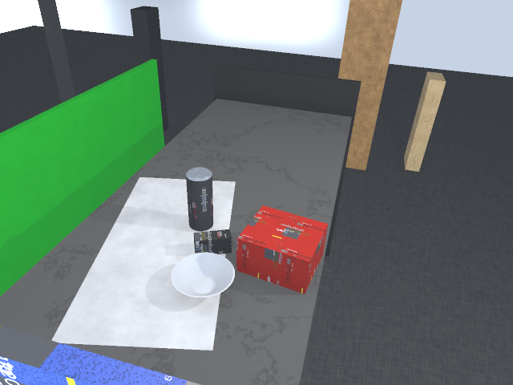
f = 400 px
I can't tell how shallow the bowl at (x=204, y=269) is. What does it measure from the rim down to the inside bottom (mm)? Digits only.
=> 28
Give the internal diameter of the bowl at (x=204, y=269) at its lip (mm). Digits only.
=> 107
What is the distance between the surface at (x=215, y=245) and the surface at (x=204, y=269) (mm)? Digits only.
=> 58
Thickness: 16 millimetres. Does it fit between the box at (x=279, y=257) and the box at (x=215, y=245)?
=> Yes.
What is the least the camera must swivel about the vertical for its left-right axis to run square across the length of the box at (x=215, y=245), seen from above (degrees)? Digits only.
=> 76
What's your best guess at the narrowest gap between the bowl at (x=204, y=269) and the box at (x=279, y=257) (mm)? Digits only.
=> 15
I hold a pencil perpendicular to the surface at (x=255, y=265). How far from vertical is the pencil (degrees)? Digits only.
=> 90
